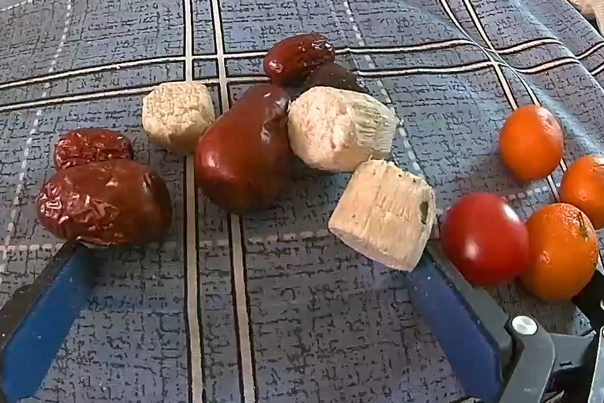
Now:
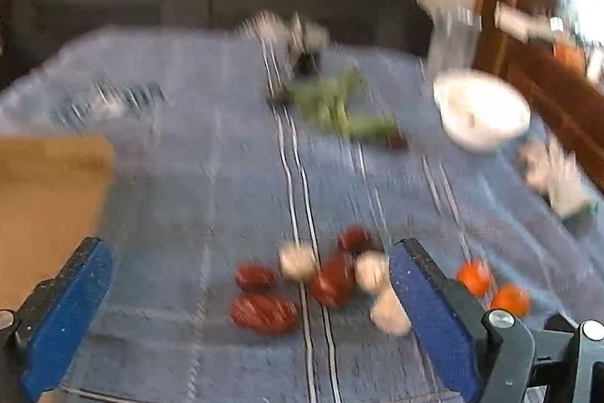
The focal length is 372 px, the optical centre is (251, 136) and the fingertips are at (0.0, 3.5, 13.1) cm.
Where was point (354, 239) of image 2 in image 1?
[297, 60]
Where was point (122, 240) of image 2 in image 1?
out of view
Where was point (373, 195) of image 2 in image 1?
out of view
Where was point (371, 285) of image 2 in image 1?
[322, 156]
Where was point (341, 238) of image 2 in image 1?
[270, 59]
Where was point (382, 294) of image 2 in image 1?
[353, 172]
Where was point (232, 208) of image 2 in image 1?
[90, 37]
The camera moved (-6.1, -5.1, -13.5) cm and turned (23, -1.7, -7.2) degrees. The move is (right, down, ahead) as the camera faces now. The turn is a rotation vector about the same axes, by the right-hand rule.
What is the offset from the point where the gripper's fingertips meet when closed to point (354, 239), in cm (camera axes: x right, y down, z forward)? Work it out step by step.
Same point in image 1: (297, 60)
Lens distortion: too large to triangulate
Estimated depth ~ 28.1 cm
Right of the camera ~ 8.3 cm
Down from the camera ~ 8.2 cm
Offset = (right, down, depth) - fingertips = (8.3, 8.2, 28.1) - (0.0, 3.5, 13.1) = (8.3, 4.7, 15.0) cm
Between the fingers? no
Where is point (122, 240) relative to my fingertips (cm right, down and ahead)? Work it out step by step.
Same point in image 1: out of view, so can't triangulate
Estimated depth ~ 27.9 cm
Right of the camera ~ -10.4 cm
Down from the camera ~ 8.3 cm
Offset = (right, down, depth) - fingertips = (-10.4, 8.3, 27.9) - (0.0, 3.5, 13.1) = (-10.4, 4.8, 14.8) cm
Between the fingers? no
